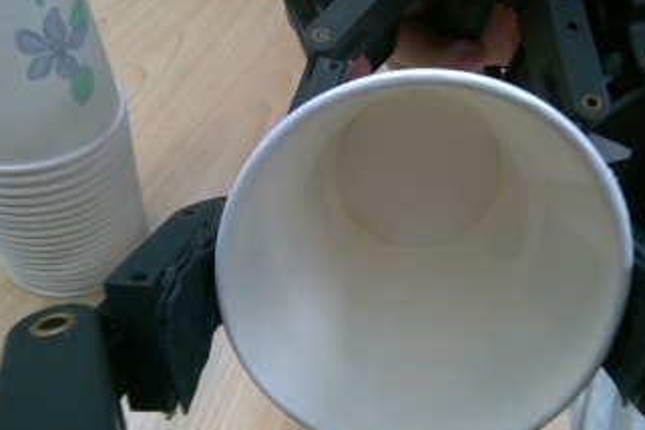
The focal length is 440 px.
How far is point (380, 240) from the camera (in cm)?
13.2
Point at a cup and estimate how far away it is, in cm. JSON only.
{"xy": [420, 258], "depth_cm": 12.6}
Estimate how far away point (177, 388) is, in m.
0.07
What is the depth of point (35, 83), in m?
0.14
